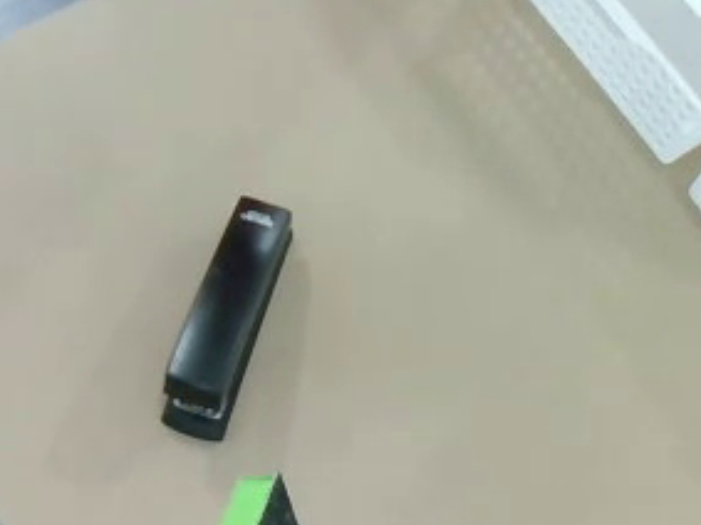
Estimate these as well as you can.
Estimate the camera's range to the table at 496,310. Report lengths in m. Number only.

0.49

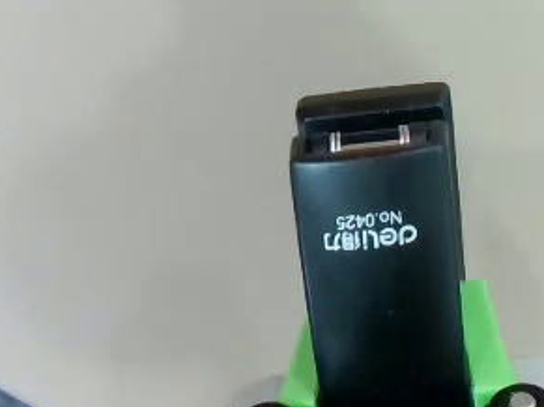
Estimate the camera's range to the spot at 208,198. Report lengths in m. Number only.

0.25

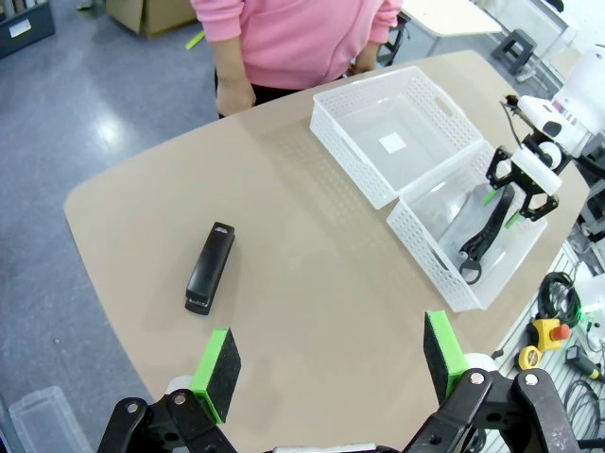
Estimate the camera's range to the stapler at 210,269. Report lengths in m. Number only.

0.40

